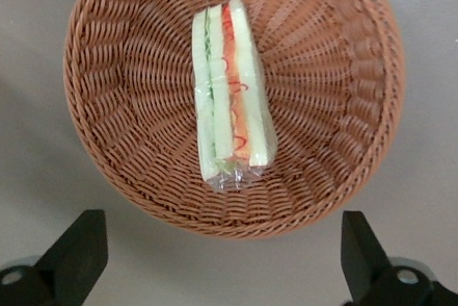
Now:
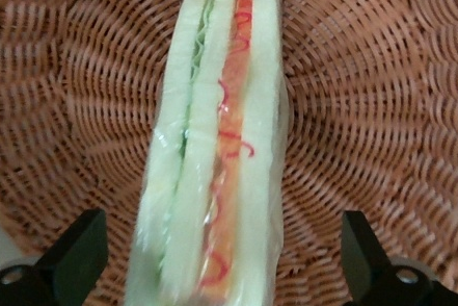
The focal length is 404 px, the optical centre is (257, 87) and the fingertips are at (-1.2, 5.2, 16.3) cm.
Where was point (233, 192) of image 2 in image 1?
[241, 106]
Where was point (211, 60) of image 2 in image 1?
[215, 49]
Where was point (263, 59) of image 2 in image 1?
[243, 42]
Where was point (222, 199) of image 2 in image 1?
[237, 111]
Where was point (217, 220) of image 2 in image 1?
[236, 121]
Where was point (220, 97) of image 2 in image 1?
[224, 65]
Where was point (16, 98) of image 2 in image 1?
[104, 104]
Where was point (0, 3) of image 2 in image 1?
[90, 48]
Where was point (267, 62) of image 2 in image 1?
[245, 43]
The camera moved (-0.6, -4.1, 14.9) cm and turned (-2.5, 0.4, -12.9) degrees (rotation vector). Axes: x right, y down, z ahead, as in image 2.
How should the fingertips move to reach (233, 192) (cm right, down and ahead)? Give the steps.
In image 1: (241, 106)
Lens distortion: small
With the camera's turn undone = (241, 106) rotated by (2.5, -0.4, 12.9) degrees = (236, 84)
Disparity in y = 84 − 192 = -108 px
Pixels from centre = 84 − 87 = -3 px
Depth = (focal length × move down − pixels from centre × move ahead) ÷ disparity = (404 × (-4.1) − (-3) × 14.9) ÷ (-108) = (-1656.4 − (-44.7)) ÷ (-108) = -1611.7 ÷ (-108) = 14.9 cm
Right of the camera = (x − centre x) × depth ÷ focal length = (233 − 257) × 14.9 ÷ 404 = -0.9 cm
Down from the camera = (y − centre y) × depth ÷ focal length = (192 − 87) × 14.9 ÷ 404 = 3.9 cm
Offset = (right, down, depth) − fingertips = (-0.9, 3.9, 14.9) − (-1.2, 5.2, 16.3) = (0.3, -1.3, -1.4) cm
Between the fingers? maybe
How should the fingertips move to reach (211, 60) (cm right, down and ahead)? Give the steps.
In image 1: (215, 49)
Lens distortion: small, but the shift is too small to rely on once the turn is undone
Depth by eye ≈ 17.5 cm
Right of the camera = (x − centre x) × depth ÷ focal length = (211 − 257) × 17.5 ÷ 404 = -2.0 cm
Down from the camera = (y − centre y) × depth ÷ focal length = (60 − 87) × 17.5 ÷ 404 = -1.2 cm
Offset = (right, down, depth) − fingertips = (-2.0, -1.2, 17.5) − (-1.2, 5.2, 16.3) = (-0.8, -6.4, 1.2) cm
Between the fingers? no
